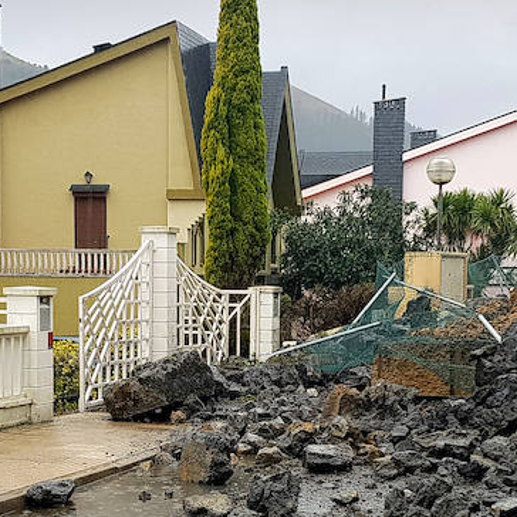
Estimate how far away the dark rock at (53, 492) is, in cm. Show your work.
Opposite edges: (24, 497), (75, 490)
Real size ≈ 37.0 cm
Apparent size = √((75 − 24)² + (497 − 490)²) = 51 px
Focal length ≈ 920 px
Depth = focal length × real size / apparent size = 920 × 37.0 / 51 = 667.5 cm
